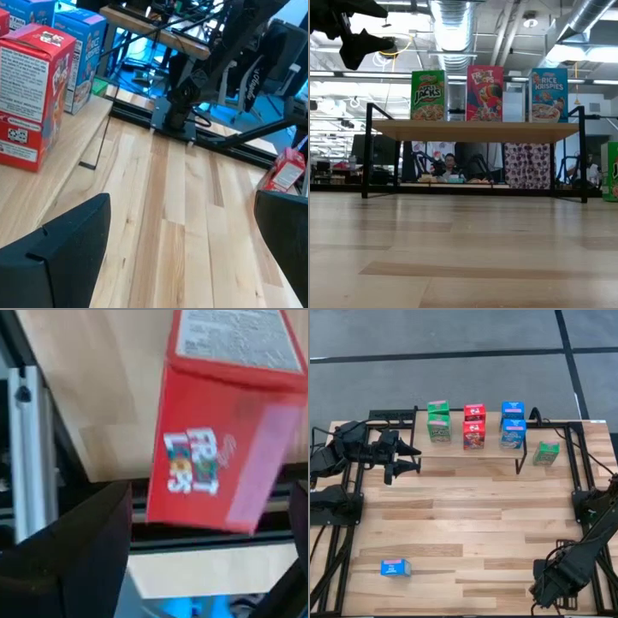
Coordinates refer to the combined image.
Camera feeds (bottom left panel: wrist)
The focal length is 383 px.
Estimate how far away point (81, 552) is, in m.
0.07
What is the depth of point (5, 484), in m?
0.35
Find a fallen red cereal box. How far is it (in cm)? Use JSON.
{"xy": [226, 394], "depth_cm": 11.3}
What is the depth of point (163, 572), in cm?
39.8
